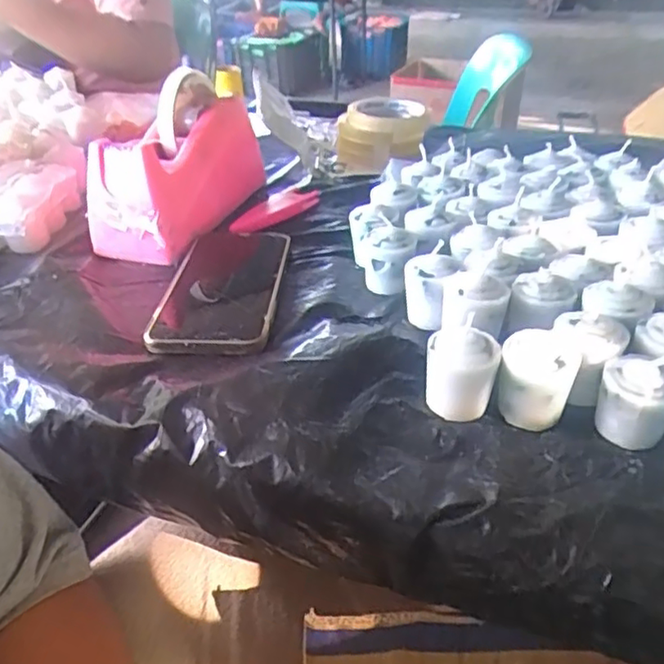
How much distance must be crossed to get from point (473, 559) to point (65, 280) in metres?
0.344

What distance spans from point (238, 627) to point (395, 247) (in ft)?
0.849

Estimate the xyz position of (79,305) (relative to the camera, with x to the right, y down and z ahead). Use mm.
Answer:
(-177, -19, 437)

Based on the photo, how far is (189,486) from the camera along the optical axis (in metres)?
0.328

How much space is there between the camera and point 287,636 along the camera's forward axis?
1.272 ft

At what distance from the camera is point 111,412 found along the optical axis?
34.3cm

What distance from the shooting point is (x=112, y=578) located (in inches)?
15.02

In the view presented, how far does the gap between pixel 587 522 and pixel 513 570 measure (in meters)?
0.041

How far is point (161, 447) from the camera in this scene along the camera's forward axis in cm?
32.6

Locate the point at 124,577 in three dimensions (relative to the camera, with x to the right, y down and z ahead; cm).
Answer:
(-12.7, 15.0, 38.0)

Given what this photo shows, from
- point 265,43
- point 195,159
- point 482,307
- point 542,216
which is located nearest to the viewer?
point 482,307

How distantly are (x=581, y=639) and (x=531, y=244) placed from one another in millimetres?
236

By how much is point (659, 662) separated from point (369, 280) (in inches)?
10.79

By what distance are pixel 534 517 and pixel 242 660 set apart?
0.667ft

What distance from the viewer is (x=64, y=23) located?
960 millimetres

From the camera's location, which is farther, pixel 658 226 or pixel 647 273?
pixel 658 226

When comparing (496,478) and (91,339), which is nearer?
(496,478)

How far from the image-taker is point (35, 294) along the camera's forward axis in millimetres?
448

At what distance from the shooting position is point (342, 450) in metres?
0.317

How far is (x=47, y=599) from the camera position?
32.5 centimetres

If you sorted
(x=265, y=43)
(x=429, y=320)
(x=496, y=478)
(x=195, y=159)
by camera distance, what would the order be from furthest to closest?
1. (x=265, y=43)
2. (x=195, y=159)
3. (x=429, y=320)
4. (x=496, y=478)

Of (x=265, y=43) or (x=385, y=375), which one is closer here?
(x=385, y=375)

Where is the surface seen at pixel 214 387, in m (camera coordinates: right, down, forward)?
(-0.066, 0.031, 0.350)
